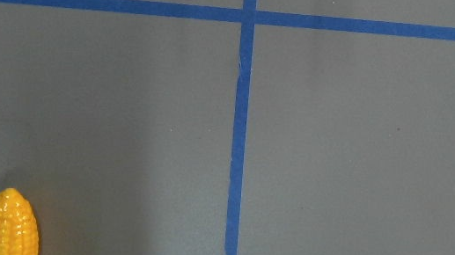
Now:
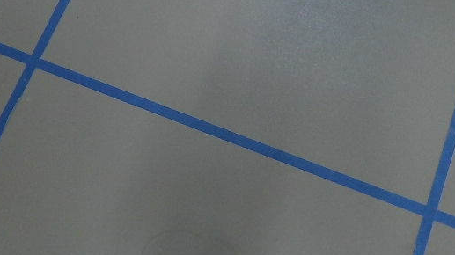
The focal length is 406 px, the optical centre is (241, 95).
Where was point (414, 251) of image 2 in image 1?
[239, 64]
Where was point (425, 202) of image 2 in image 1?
[241, 6]
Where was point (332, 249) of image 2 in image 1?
[146, 90]
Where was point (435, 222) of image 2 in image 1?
[256, 26]
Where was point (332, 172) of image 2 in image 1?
[121, 2]
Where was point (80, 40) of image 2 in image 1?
out of view
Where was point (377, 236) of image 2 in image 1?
[194, 60]
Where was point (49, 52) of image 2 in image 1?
out of view
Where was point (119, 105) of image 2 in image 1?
out of view
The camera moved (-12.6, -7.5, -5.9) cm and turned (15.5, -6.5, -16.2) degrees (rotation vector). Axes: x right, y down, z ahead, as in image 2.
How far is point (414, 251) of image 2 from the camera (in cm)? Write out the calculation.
Same point in image 1: (239, 64)
Lens distortion: small
With the camera's turn undone = (239, 64) rotated by (-15.5, 6.5, 16.2) degrees = (278, 181)
Disparity in x = 278 - 414 = -136 px
Pixels from centre = 278 - 241 = 37 px
Depth = (focal length * move right - pixels from centre * move ahead) / disparity = (406 * (-12.6) - 37 * (-5.9)) / (-136) = (-5115.6 - (-218.3)) / (-136) = -4897.3 / (-136) = 36.0 cm
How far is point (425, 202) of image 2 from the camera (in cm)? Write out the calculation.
Same point in image 1: (241, 6)
Lens distortion: small
With the camera's turn undone = (241, 6) rotated by (-15.5, 6.5, 16.2) degrees = (296, 126)
Disparity in x = 296 - 425 = -129 px
Pixels from centre = 296 - 241 = 55 px
Depth = (focal length * move right - pixels from centre * move ahead) / disparity = (406 * (-12.6) - 55 * (-5.9)) / (-129) = (-5115.6 - (-324.5)) / (-129) = -4791.1 / (-129) = 37.1 cm
